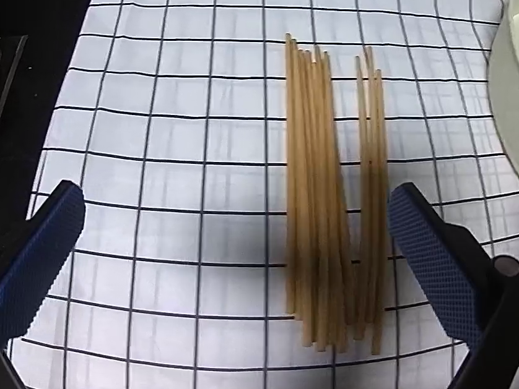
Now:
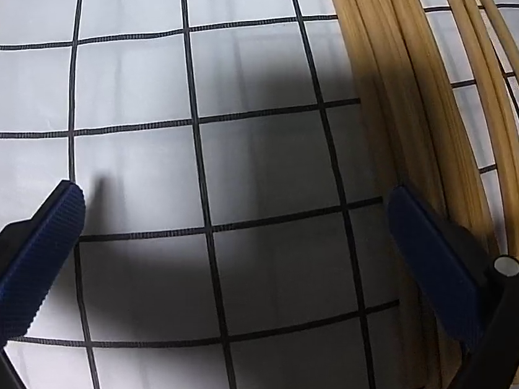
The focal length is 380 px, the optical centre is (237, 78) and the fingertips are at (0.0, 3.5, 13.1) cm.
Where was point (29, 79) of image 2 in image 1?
[126, 130]
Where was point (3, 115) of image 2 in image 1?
[110, 146]
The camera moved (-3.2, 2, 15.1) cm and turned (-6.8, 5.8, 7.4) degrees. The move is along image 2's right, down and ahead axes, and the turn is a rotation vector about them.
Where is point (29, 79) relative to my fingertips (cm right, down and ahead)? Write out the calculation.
Match in image 1: (126, 130)
Lens distortion: too large to triangulate
Depth ≈ 13.7 cm
Right of the camera ≈ -8.4 cm
Down from the camera ≈ 0.0 cm
Offset = (right, down, depth) - fingertips = (-8.4, 0.0, 13.7) - (0.0, 3.5, 13.1) = (-8.4, -3.5, 0.6) cm
Between the fingers? no
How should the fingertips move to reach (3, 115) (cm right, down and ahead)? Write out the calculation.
Match in image 1: (110, 146)
Lens distortion: too large to triangulate
Depth ≈ 12.8 cm
Right of the camera ≈ -9.2 cm
Down from the camera ≈ 1.5 cm
Offset = (right, down, depth) - fingertips = (-9.2, 1.5, 12.8) - (0.0, 3.5, 13.1) = (-9.2, -2.0, -0.3) cm
Between the fingers? no
